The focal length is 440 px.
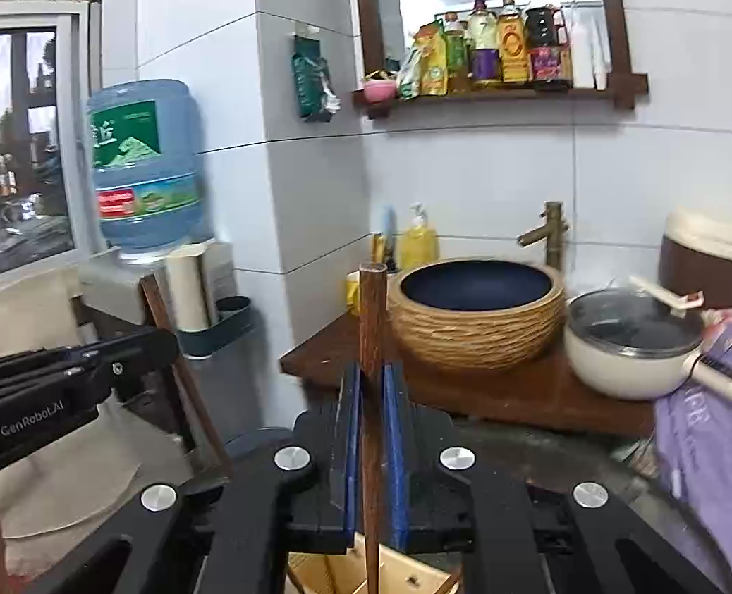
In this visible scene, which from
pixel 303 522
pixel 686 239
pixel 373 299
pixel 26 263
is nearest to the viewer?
pixel 303 522

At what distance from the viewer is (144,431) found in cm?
104.4

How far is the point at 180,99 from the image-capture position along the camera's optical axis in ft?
2.81

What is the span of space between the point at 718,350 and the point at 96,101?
134.2cm

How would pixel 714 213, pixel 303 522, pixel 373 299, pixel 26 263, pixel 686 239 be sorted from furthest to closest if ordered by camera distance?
pixel 26 263
pixel 714 213
pixel 686 239
pixel 373 299
pixel 303 522

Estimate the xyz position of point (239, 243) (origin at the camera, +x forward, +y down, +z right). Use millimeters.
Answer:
(1022, -128, -308)

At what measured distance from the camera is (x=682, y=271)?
704 millimetres

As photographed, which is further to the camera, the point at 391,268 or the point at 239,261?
the point at 391,268

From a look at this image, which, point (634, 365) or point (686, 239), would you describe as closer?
point (634, 365)

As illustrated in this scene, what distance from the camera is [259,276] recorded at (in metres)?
1.02

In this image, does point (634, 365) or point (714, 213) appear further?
point (714, 213)

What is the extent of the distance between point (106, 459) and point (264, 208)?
897mm

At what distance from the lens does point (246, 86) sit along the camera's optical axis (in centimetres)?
85.4

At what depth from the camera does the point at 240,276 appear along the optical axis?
105.7 centimetres

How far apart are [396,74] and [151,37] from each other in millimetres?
717

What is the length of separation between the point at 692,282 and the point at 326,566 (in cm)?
80.9

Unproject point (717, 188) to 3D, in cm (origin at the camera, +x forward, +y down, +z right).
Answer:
(77.6, -24.3, 85.9)

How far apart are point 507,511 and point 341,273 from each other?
3.715ft

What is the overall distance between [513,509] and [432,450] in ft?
0.08

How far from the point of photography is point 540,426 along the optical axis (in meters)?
0.68

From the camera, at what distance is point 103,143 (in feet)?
2.58

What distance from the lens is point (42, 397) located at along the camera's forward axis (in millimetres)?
104

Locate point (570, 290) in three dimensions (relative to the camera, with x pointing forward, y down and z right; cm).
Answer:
(105.8, -0.9, 54.0)
